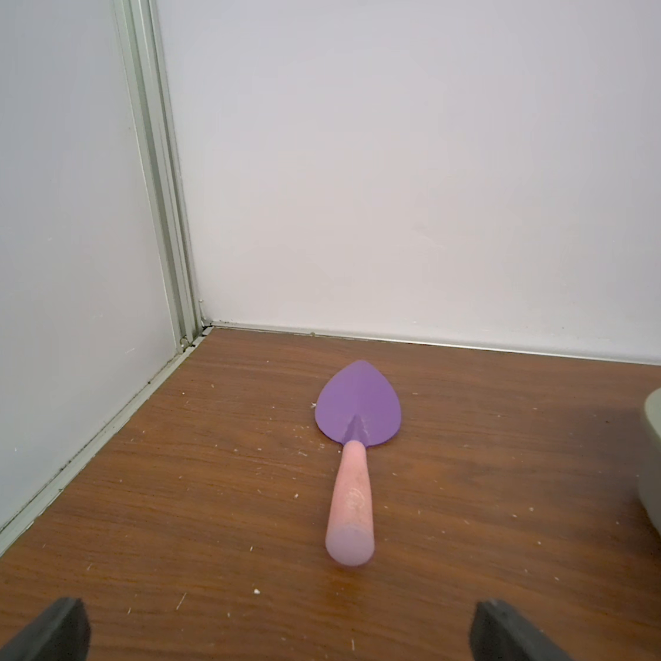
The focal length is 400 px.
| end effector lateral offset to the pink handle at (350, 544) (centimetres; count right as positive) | 4 |
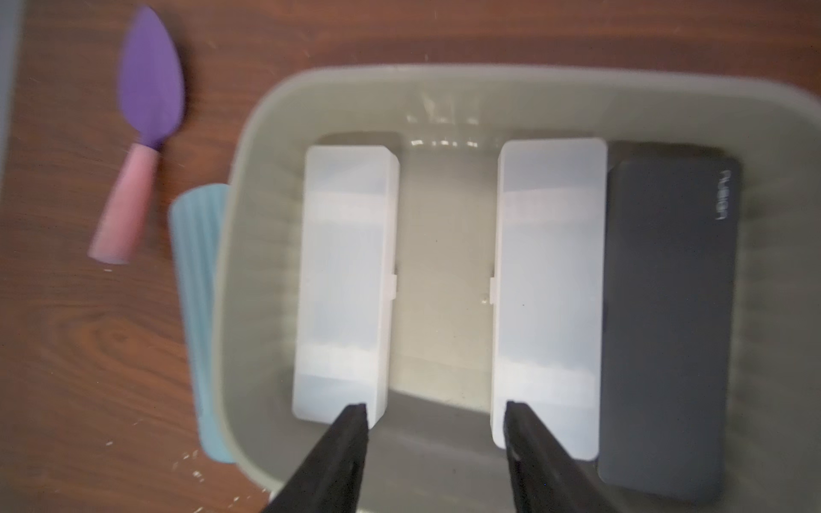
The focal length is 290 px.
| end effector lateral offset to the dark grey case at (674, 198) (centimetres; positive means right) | 16 |
